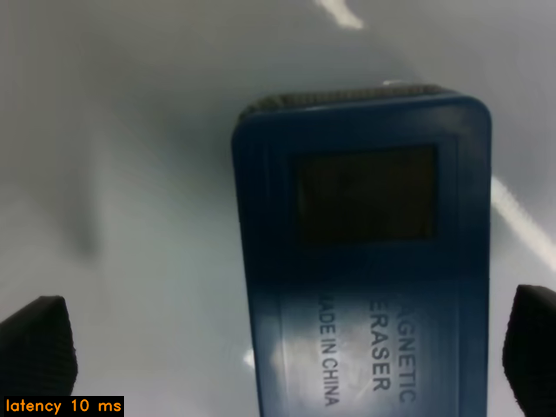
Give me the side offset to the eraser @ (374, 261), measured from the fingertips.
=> 1.7 centimeters to the right
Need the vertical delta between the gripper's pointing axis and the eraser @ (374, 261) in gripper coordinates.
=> 1.9 centimeters up
